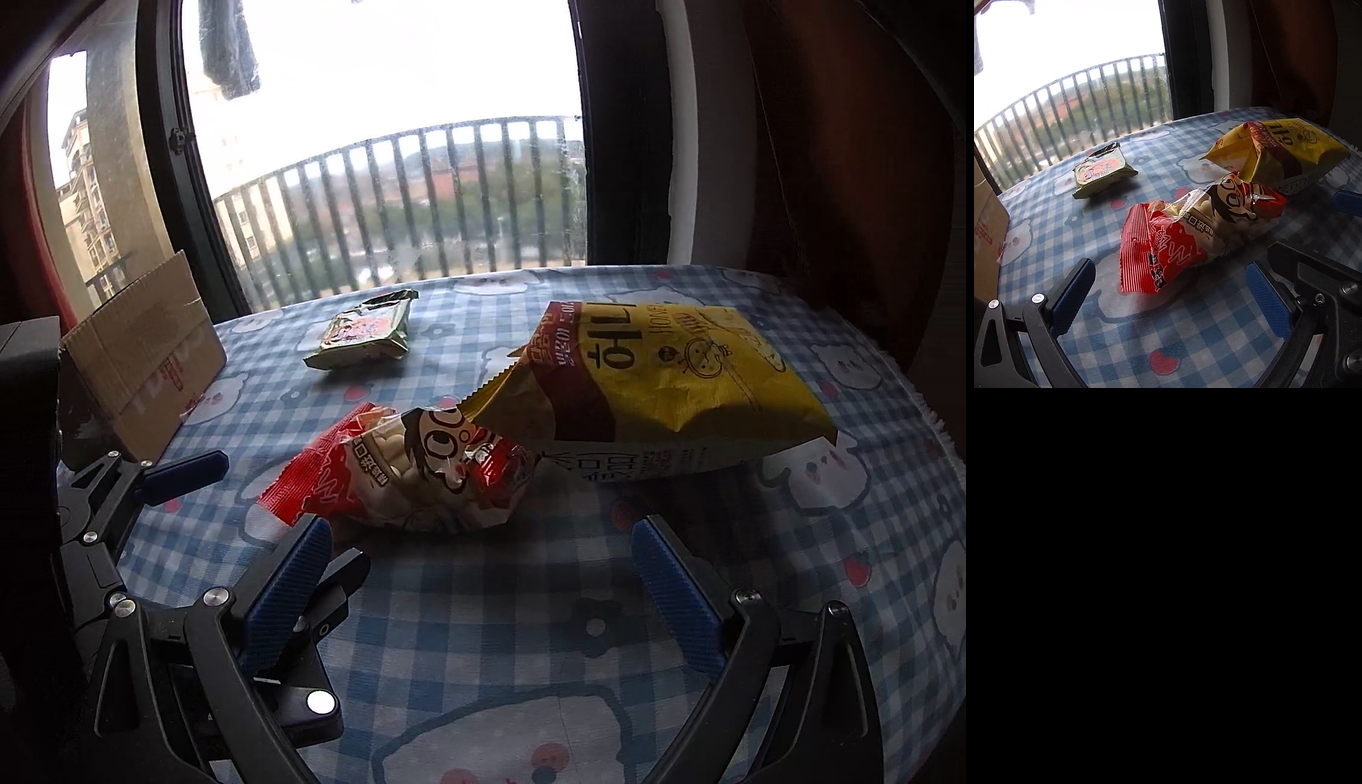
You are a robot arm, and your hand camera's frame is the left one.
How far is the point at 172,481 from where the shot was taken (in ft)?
0.417

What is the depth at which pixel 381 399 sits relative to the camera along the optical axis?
10.83 inches

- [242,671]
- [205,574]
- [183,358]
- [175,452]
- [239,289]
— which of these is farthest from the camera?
[239,289]

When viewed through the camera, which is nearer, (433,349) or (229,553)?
(229,553)

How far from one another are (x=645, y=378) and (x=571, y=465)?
50mm

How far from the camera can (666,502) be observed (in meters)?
0.178

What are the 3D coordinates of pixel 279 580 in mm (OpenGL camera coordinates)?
(-50, -41, -75)

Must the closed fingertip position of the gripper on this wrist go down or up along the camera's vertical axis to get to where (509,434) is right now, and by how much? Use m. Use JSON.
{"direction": "up", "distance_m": 0.027}

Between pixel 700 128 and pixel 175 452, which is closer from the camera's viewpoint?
pixel 175 452

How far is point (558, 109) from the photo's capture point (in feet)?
1.427

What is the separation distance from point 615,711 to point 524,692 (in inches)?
1.56

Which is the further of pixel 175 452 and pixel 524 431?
pixel 175 452

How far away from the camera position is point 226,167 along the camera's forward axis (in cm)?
46.8

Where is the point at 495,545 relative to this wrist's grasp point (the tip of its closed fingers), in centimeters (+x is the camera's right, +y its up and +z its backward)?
(0.6, -2.9, -4.7)

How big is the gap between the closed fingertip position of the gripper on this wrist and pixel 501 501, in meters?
0.028

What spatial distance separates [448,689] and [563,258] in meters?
0.662

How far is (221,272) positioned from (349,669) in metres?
0.774

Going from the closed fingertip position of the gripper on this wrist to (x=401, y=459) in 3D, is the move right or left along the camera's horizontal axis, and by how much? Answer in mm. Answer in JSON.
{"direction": "left", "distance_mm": 39}

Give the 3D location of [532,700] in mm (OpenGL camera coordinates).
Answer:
(21, -118, -117)

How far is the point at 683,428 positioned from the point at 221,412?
0.368m

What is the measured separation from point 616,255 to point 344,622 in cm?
61.9

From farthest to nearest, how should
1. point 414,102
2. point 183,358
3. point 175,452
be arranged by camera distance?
point 414,102
point 183,358
point 175,452

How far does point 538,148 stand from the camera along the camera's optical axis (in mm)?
487

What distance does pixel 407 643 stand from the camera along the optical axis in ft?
0.465

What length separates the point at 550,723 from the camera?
0.109m

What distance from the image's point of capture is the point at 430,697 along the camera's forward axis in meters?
0.122

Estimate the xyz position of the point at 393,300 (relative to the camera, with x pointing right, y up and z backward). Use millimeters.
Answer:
(-88, 113, -352)
